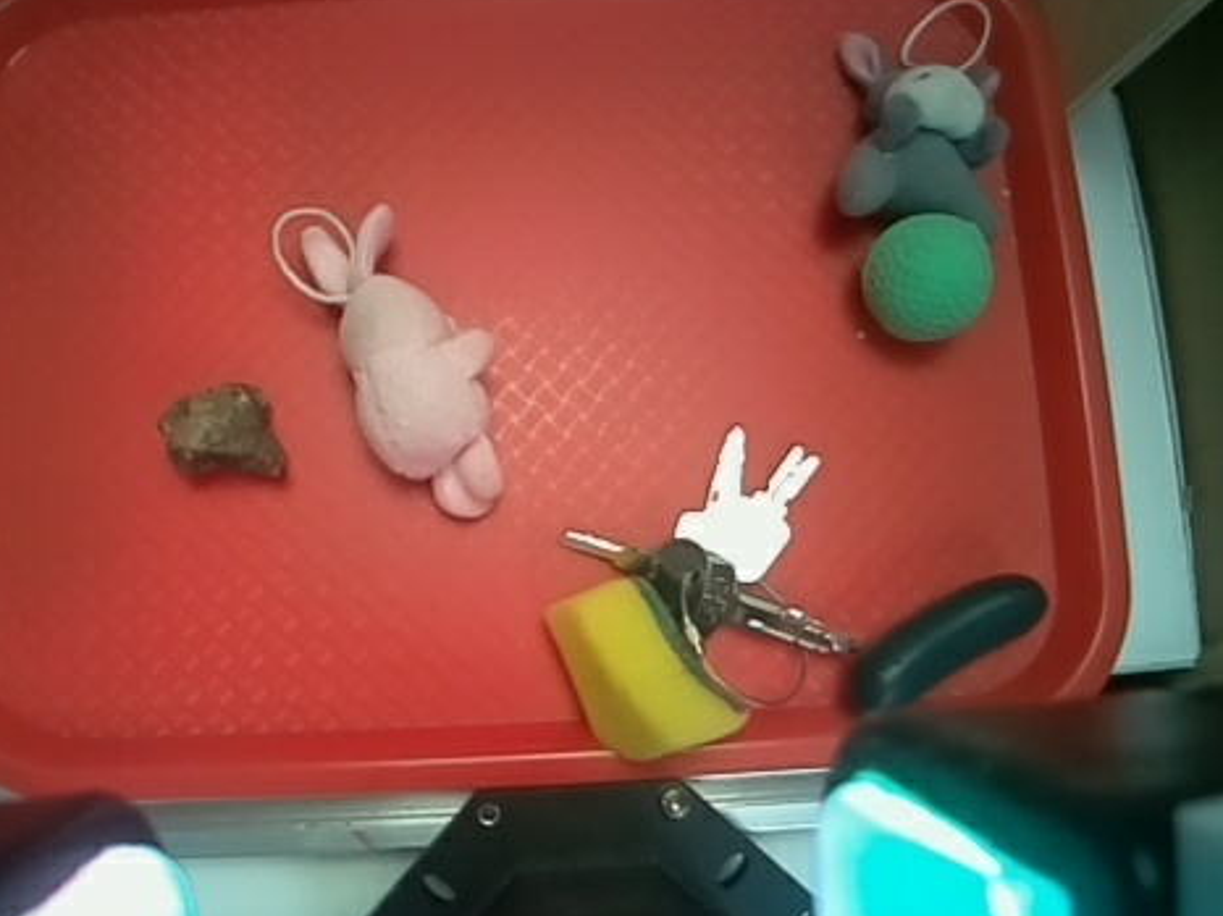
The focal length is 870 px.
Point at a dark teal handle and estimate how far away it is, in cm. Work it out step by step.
Pixel: (946, 639)
Opposite edges: (848, 698), (1036, 583)
Apparent span = √((1036 − 848)² + (698 − 583)²) = 220 px
Real span ≈ 7.5 cm
Depth = focal length × real span / apparent span = 870 × 7.5 / 220 = 29.7 cm
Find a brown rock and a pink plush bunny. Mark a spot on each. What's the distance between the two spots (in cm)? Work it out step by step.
Brown rock: at (221, 431), depth ≈ 28.8 cm
Pink plush bunny: at (408, 371), depth ≈ 28.0 cm
Difference in the image plane ≈ 6.6 cm
Depth difference = 28.8 − 28.0 = 0.8 cm
Straight-line distance = √(difference in the image plane² + depth difference²) = √(6.6² + 0.8²) = 6.6 cm
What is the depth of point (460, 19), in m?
0.320
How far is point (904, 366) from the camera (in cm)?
30.9
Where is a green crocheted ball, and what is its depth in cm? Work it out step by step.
Pixel: (927, 279)
Opposite edges: (862, 278), (993, 278)
Apparent span = 993 − 862 = 131 px
Real span ≈ 4.2 cm
Depth = focal length × real span / apparent span = 870 × 4.2 / 131 = 27.9 cm
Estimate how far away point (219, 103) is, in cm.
31.5
